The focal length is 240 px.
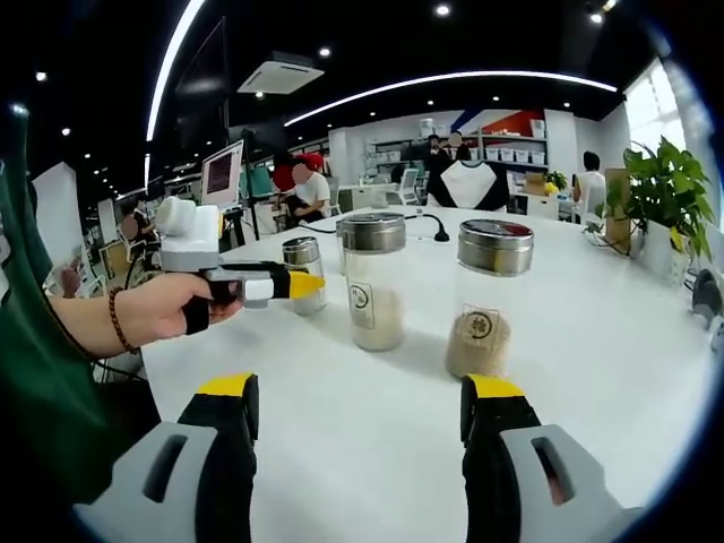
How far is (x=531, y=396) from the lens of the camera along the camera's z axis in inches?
5.27

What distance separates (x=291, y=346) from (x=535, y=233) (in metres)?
0.71

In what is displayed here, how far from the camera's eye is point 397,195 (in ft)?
10.82

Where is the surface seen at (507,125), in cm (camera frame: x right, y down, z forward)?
(298.3, -296.4, 347.2)

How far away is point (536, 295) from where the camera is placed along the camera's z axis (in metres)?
0.27

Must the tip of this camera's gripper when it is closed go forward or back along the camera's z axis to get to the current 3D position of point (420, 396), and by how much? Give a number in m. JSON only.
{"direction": "forward", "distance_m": 0.034}

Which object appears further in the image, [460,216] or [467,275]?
[460,216]

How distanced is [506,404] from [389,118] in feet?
19.58

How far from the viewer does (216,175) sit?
0.77 m

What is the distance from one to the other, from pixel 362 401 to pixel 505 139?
5.17 m

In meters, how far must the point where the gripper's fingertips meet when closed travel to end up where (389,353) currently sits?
0.09

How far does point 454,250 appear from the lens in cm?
47.1

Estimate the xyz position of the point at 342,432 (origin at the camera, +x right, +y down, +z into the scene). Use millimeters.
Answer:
(-12, 111, 137)

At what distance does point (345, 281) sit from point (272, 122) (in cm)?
215.6

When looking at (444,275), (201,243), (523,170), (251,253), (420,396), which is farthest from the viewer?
(523,170)

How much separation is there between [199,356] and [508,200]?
4.285ft

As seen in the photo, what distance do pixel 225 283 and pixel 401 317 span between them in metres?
0.17

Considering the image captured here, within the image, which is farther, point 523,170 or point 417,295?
point 523,170

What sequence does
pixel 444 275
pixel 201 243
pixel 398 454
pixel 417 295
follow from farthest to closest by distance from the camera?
1. pixel 444 275
2. pixel 417 295
3. pixel 201 243
4. pixel 398 454

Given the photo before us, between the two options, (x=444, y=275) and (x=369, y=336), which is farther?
(x=444, y=275)

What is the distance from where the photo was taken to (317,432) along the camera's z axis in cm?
13.8

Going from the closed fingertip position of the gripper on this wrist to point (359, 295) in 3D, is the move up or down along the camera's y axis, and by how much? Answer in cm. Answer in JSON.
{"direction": "up", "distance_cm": 3.5}

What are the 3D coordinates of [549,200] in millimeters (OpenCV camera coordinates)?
(2030, -757, 1884)

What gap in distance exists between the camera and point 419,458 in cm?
11.2

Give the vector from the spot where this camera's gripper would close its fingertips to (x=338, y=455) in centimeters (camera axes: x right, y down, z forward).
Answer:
(-2.5, 6.3, -0.8)

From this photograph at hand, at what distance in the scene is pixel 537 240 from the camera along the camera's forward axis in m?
0.51

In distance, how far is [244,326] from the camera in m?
0.27
